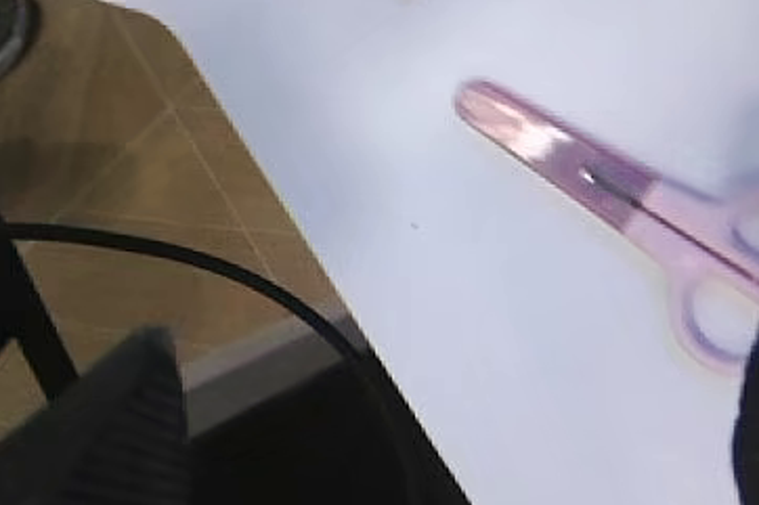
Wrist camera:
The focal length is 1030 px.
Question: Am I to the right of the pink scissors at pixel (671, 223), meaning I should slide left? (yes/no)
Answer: No

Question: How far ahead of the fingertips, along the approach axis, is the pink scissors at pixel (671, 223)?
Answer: ~14.5 centimetres

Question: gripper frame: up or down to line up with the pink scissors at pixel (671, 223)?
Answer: Down

